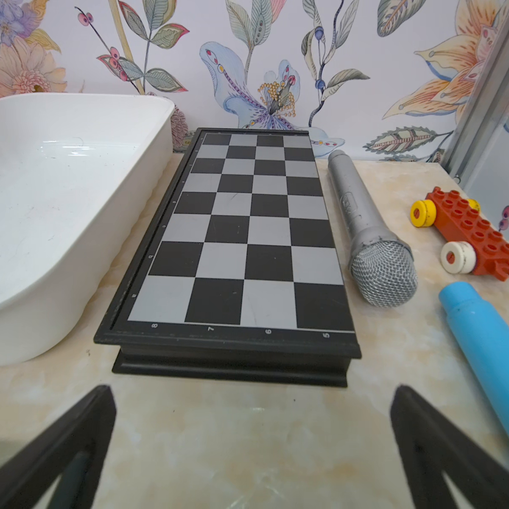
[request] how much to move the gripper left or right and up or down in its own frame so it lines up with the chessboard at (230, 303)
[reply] Left: 0.018m, then down: 0.030m
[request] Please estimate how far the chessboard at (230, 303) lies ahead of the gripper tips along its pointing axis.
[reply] About 0.093m
